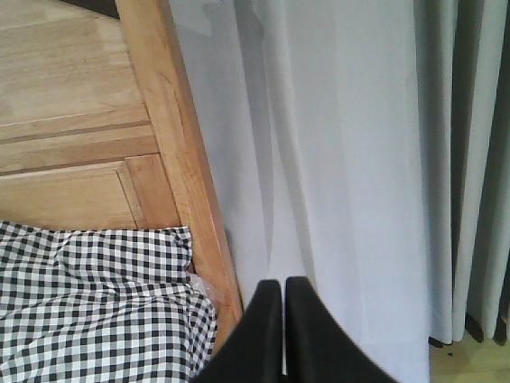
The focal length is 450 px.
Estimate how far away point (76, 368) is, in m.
0.648
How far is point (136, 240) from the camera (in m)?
0.821
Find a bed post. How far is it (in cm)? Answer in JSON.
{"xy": [147, 23], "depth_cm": 66.8}
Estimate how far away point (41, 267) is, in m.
0.770
